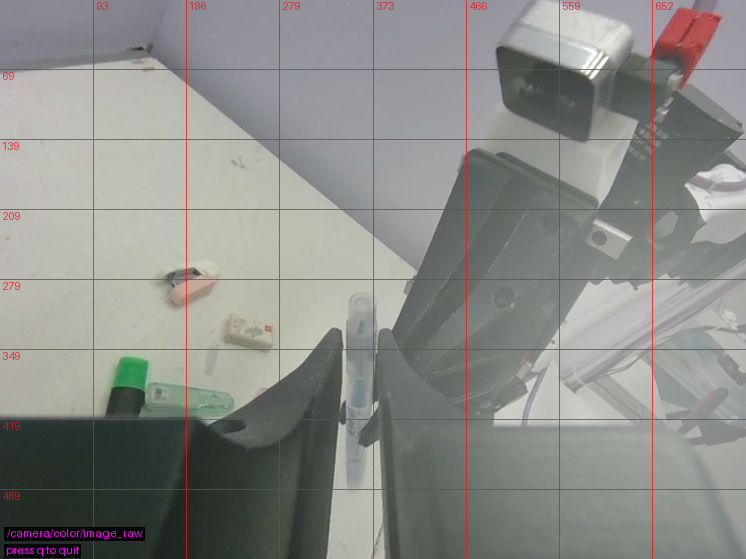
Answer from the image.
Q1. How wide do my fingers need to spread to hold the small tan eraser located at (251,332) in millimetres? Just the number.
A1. 32

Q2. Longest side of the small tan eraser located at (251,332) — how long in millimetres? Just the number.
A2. 57

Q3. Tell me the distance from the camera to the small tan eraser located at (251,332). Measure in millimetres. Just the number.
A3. 525

